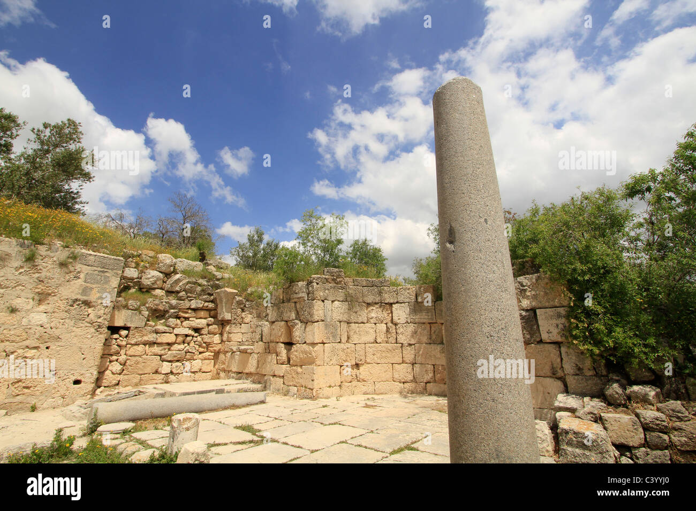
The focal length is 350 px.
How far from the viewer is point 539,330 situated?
5.93m

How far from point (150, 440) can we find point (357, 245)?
21080 millimetres

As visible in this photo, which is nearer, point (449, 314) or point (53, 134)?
point (449, 314)

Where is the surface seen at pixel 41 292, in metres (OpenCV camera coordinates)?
(-6.64, 0.79, 7.63)

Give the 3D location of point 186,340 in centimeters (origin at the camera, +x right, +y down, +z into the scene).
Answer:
(-483, 253, 1052)

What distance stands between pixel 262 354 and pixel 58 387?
459cm

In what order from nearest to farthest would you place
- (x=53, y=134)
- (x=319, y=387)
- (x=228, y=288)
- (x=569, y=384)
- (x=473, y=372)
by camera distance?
(x=473, y=372), (x=569, y=384), (x=319, y=387), (x=228, y=288), (x=53, y=134)

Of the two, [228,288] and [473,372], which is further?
[228,288]

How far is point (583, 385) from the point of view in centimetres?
528

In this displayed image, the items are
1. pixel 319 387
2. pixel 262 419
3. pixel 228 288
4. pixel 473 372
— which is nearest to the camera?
pixel 473 372

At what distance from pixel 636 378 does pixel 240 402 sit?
284 inches

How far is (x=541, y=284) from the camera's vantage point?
597cm

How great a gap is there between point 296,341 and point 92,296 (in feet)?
16.3

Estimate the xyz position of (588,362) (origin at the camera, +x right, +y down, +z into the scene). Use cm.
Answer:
(359, 160, 527)

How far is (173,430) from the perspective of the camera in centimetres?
442

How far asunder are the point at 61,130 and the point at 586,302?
2387cm

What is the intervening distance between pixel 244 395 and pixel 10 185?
51.8 ft

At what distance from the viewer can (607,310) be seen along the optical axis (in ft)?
16.4

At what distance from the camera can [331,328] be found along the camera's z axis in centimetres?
930

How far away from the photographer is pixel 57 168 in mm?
17609

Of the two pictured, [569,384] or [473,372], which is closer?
[473,372]

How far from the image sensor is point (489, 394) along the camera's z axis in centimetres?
265

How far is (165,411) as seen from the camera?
676 centimetres
